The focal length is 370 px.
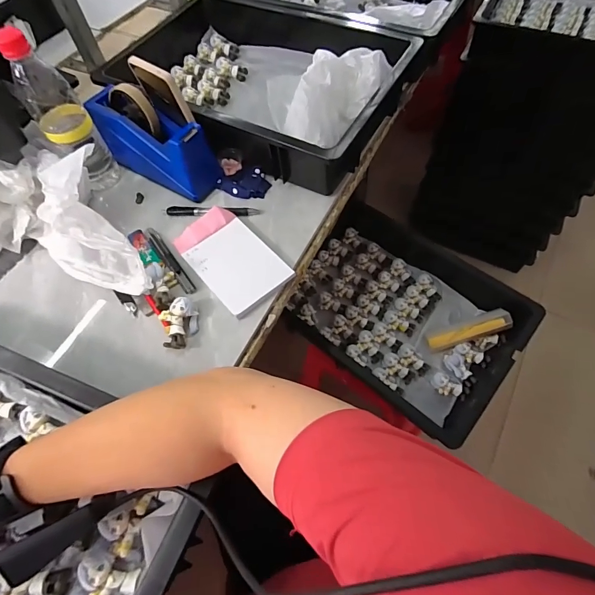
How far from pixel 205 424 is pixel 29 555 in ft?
0.56

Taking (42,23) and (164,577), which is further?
(42,23)

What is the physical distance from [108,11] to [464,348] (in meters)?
1.03

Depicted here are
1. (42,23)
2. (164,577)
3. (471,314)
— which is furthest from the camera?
(42,23)

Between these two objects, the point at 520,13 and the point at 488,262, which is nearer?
the point at 520,13

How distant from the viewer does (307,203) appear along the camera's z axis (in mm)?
551

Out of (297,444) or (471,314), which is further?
(471,314)

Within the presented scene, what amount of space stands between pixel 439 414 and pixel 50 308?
60.1cm

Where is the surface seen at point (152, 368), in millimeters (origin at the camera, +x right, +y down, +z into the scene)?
(-172, 84, 443)

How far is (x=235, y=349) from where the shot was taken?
1.454ft

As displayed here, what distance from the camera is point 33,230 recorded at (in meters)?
0.53

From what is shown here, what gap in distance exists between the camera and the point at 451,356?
664 millimetres

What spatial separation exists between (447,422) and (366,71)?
531 mm

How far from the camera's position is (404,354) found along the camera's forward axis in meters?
0.67

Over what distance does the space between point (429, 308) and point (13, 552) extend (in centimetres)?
66.6

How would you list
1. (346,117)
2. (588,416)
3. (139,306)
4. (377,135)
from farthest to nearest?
(588,416) > (377,135) > (346,117) > (139,306)

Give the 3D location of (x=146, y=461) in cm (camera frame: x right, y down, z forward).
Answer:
(-10.6, 11.4, 26.0)

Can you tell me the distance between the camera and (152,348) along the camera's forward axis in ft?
1.48

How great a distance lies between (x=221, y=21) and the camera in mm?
706

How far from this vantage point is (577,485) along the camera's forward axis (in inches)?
33.44

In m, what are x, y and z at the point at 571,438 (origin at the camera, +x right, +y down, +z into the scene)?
(0.657, 0.338, 0.895)

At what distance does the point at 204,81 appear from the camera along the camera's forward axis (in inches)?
25.73

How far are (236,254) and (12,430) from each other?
0.32 m
